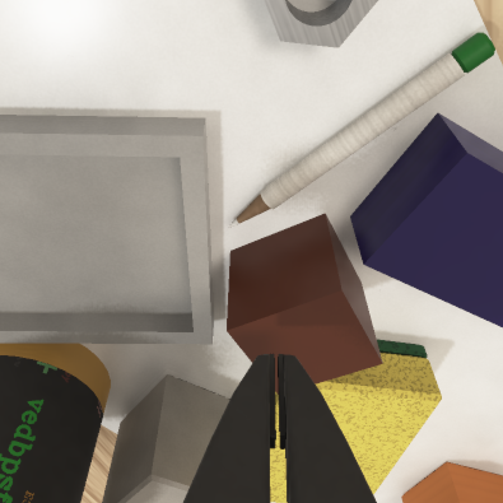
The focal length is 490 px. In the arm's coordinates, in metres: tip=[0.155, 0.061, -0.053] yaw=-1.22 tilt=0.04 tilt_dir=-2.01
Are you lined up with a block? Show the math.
Block: at (301, 302)
Going straight down, the gripper lands at: (274, 322)
Gap right in the image ≈ 0.007 m
Gap up in the image ≈ 0.008 m
Image right, in the arm's axes = (cos(yaw), sin(yaw)) = (cos(-1.22), sin(-1.22)) = (0.344, -0.939)
Image up, in the arm's axes = (-sin(yaw), cos(yaw)) = (0.939, 0.344)
Move = gap right × image right + gap up × image up = 0.007 × (0.344, -0.939) + 0.008 × (0.939, 0.344) = (0.010, -0.004) m
Goal = tip + move = (0.155, 0.061) + (0.010, -0.004) = (0.165, 0.057) m
Length of the move = √(0.010² + (-0.004)²) = 0.011 m
Lined up (within 0.02 m)? 0.011 < 0.02, so yes
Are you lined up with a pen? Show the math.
Pen: at (373, 124)
Going straight down, the gripper lands at: (274, 322)
Gap right in the image ≈ 0.029 m
Gap up in the image ≈ 0.050 m
Image right, in the arm's axes = (cos(yaw), sin(yaw)) = (cos(-1.22), sin(-1.22)) = (0.344, -0.939)
Image up, in the arm's axes = (-sin(yaw), cos(yaw)) = (0.939, 0.344)
Move = gap right × image right + gap up × image up = 0.029 × (0.344, -0.939) + 0.050 × (0.939, 0.344) = (0.057, -0.010) m
Goal = tip + move = (0.155, 0.061) + (0.057, -0.010) = (0.212, 0.051) m
Length of the move = √(0.057² + (-0.010)²) = 0.058 m
Lined up (within 0.02 m)? 0.058 ≥ 0.02, so no
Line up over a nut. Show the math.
Nut: at (344, 7)
Going straight down, the gripper lands at: (274, 322)
Gap right in the image ≈ 0.017 m
Gap up in the image ≈ 0.083 m
Image right, in the arm's axes = (cos(yaw), sin(yaw)) = (cos(-1.22), sin(-1.22)) = (0.344, -0.939)
Image up, in the arm's axes = (-sin(yaw), cos(yaw)) = (0.939, 0.344)
Move = gap right × image right + gap up × image up = 0.017 × (0.344, -0.939) + 0.083 × (0.939, 0.344) = (0.084, 0.013) m
Goal = tip + move = (0.155, 0.061) + (0.084, 0.013) = (0.239, 0.074) m
Length of the move = √(0.084² + 0.013²) = 0.085 m
Lined up before the move (within 0.02 m)? 0.085 ≥ 0.02, so no
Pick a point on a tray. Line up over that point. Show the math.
Tray: at (59, 227)
Going straight down, the gripper lands at: (274, 322)
Gap right in the image ≈ -0.073 m
Gap up in the image ≈ 0.011 m
Image right, in the arm's axes = (cos(yaw), sin(yaw)) = (cos(-1.22), sin(-1.22)) = (0.344, -0.939)
Image up, in the arm's axes = (-sin(yaw), cos(yaw)) = (0.939, 0.344)
Move = gap right × image right + gap up × image up = -0.073 × (0.344, -0.939) + 0.011 × (0.939, 0.344) = (-0.015, 0.072) m
Goal = tip + move = (0.155, 0.061) + (-0.015, 0.072) = (0.140, 0.133) m
Length of the move = √((-0.015)² + 0.072²) = 0.074 m
Lined up before the move (within 0.02 m)? 0.074 ≥ 0.02, so no
